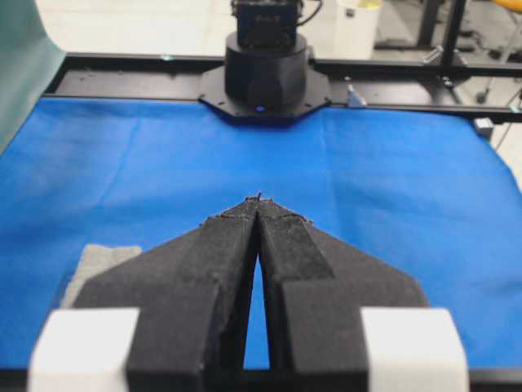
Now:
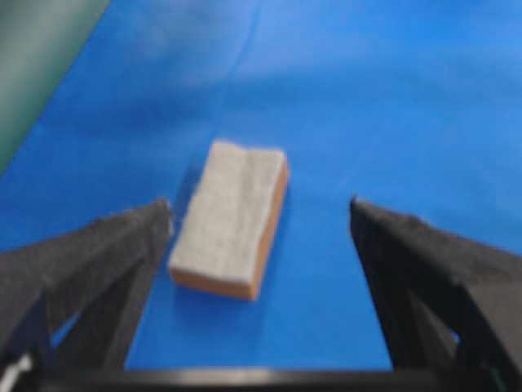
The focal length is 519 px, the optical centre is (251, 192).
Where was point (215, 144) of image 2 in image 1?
[87, 245]
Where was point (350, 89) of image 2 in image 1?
[192, 210]
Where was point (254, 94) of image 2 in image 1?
[120, 216]
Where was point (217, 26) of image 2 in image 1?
[91, 171]
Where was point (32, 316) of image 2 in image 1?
on the gripper
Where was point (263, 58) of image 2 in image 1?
[126, 192]
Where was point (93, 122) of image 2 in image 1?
out of view
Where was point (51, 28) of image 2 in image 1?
out of view
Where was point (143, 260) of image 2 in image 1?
on the gripper
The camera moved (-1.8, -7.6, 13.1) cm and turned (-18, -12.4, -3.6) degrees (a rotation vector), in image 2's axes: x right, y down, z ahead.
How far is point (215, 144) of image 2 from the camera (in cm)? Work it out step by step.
Match in image 1: (87, 245)
Lens distortion: small
Corrected for the turn = (87, 245) rotated by (18, 12.4, 3.6) degrees = (205, 74)
Parallax in y = 74 - 144 = -70 px
Pixels from centre = 74 - 192 = -118 px
Depth = (focal length * move down - pixels from centre * move ahead) / parallax = (519 * (-7.6) - (-118) * 13.1) / (-70) = (-3944.4 - (-1545.8)) / (-70) = -2398.6 / (-70) = 34.3 cm
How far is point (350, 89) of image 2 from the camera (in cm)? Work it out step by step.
Match in image 1: (192, 210)
Lens distortion: small
Corrected for the turn = (192, 210) rotated by (18, 12.4, 3.6) degrees = (310, 42)
Parallax in y = 42 - 89 = -47 px
Pixels from centre = 42 - 192 = -150 px
Depth = (focal length * move down - pixels from centre * move ahead) / parallax = (519 * (-7.6) - (-150) * 13.1) / (-47) = (-3944.4 - (-1965)) / (-47) = -1979.4 / (-47) = 42.1 cm
